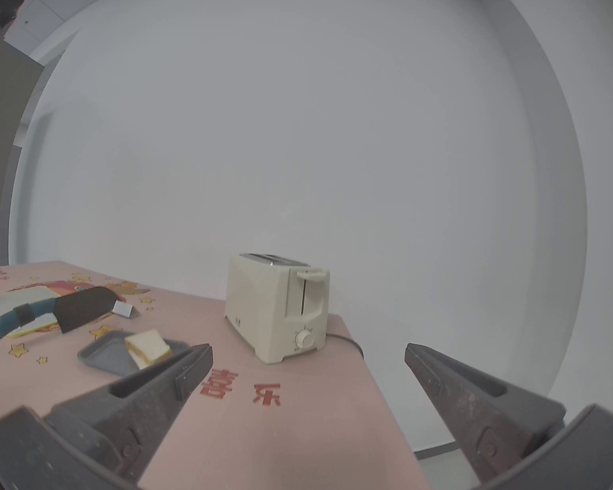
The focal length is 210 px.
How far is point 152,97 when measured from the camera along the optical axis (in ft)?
1.853

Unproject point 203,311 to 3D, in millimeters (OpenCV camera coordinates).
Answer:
(-245, 158, 448)

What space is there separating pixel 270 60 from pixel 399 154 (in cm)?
56.2

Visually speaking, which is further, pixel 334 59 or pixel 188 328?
pixel 334 59

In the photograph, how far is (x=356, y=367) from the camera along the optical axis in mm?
296

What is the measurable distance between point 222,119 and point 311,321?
651 millimetres

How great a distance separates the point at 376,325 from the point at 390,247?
0.249 m

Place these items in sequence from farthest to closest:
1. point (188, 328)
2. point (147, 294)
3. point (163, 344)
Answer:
point (147, 294) → point (188, 328) → point (163, 344)

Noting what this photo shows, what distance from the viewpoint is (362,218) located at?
59.9 centimetres

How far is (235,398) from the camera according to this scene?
0.199 m

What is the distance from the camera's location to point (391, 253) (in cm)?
60.3

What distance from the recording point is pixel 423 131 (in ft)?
1.963

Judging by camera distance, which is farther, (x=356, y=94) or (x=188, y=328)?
(x=356, y=94)

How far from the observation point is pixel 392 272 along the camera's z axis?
0.604 meters

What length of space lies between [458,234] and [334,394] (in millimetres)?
661

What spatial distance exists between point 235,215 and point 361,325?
506mm

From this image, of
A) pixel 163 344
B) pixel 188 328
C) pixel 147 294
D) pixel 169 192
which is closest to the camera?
pixel 163 344

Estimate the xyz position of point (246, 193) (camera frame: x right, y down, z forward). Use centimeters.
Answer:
(-17.6, -15.1, 58.9)

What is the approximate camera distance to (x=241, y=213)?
58.9 cm

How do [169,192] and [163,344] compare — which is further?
[169,192]

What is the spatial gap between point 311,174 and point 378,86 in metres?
0.420

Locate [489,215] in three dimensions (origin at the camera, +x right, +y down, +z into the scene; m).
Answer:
(0.691, -0.114, 0.612)

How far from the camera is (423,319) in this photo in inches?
24.01
